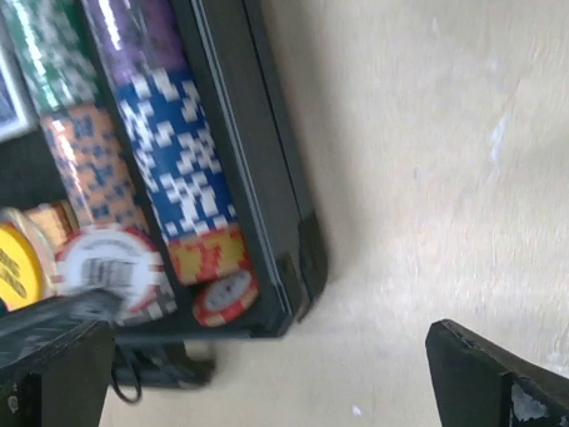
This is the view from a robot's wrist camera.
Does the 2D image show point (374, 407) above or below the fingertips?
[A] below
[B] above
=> A
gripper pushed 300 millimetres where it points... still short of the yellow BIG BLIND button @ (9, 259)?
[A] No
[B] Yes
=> A
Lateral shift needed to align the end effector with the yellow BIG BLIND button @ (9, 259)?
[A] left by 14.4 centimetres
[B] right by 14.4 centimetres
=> A
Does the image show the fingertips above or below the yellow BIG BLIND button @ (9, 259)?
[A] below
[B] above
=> A
